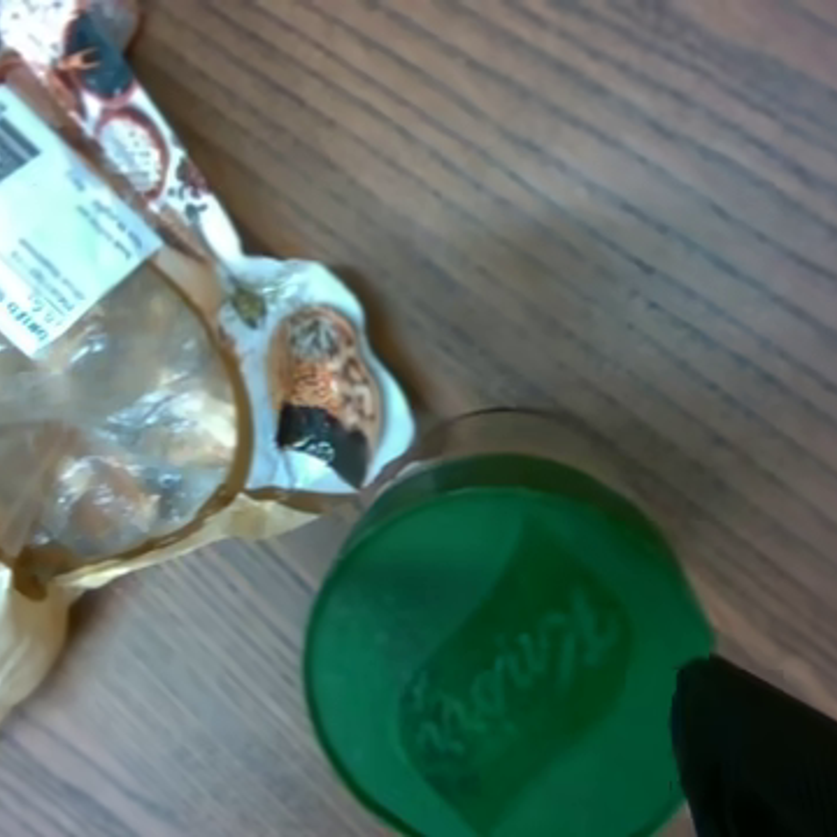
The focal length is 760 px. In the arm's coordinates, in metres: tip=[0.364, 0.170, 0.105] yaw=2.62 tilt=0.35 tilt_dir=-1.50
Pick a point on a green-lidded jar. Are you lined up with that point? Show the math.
Green-lidded jar: at (505, 640)
Spot straight below the gripper: (365, 607)
Error right in the image ≈ 0.023 m
Error up in the image ≈ -0.003 m
Image right, in the arm's axes = (cos(yaw), sin(yaw)) = (cos(2.62), sin(2.62)) = (-0.867, 0.498)
Image up, in the arm's axes = (-sin(yaw), cos(yaw)) = (-0.498, -0.867)
Move = error right * image right + error up * image up = 0.023 * (-0.867, 0.498) + (-0.003) * (-0.498, -0.867) = (-0.018, 0.014) m
Goal = tip + move = (0.364, 0.170) + (-0.018, 0.014) = (0.346, 0.184) m
Distance to move = sqrt((-0.018)^2 + 0.014^2) = 0.023 m
Lined up (within 0.02 m)? 0.023 >= 0.02, so no
